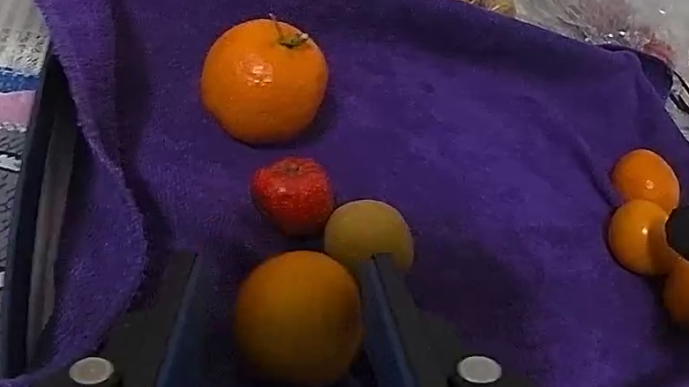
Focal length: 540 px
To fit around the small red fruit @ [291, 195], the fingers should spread 21 mm.
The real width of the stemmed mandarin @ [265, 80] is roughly 41 mm.
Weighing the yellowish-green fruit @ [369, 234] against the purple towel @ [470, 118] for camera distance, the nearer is the yellowish-green fruit.
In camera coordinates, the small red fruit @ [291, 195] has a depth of 152 mm.
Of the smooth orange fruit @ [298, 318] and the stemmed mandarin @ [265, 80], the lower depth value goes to the smooth orange fruit.
